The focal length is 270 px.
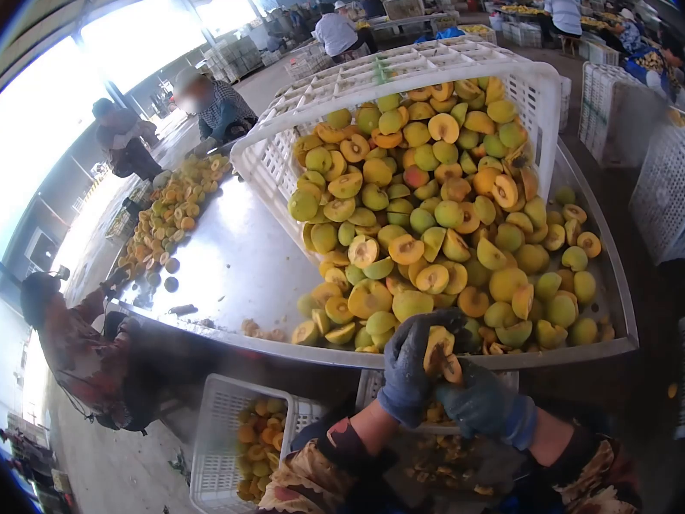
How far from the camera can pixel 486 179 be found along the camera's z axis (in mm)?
452

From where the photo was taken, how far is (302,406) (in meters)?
0.679

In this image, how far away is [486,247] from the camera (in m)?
0.400

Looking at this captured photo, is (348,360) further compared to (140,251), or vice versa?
(140,251)

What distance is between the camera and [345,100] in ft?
0.995

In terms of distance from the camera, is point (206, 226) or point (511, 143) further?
point (206, 226)

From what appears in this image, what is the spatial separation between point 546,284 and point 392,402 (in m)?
0.322

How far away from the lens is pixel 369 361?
41.4cm

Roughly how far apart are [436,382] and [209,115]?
79.21 inches

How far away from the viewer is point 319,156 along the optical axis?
0.532 metres

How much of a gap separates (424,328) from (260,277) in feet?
1.708

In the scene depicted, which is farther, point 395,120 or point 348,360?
point 395,120

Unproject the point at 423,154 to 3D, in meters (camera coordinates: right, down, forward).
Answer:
(0.160, -0.204, 0.483)

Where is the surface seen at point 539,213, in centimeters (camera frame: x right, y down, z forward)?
(38.0, -8.4, 40.6)

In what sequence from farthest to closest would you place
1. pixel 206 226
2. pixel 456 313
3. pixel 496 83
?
pixel 206 226
pixel 496 83
pixel 456 313

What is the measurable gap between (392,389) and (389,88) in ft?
1.232

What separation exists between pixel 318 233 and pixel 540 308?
0.449 meters

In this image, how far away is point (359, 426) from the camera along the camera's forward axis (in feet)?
0.942

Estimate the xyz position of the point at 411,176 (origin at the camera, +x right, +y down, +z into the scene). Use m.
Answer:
(0.142, -0.167, 0.523)

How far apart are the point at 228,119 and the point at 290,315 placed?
56.21 inches

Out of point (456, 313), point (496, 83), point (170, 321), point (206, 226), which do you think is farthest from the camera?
point (206, 226)

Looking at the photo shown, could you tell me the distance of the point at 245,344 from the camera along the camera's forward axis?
520 millimetres

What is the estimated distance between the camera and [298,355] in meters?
0.472
